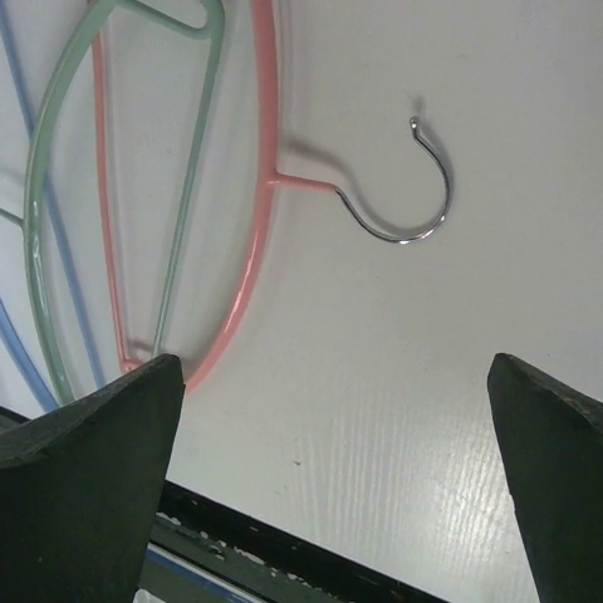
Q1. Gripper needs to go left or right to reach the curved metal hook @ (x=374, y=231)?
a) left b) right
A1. b

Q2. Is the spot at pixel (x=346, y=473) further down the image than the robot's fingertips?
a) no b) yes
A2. b

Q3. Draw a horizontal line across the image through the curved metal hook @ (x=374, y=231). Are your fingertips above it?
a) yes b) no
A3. b

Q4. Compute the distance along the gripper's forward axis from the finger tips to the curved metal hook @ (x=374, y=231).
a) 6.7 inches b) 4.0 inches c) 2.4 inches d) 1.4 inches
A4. b

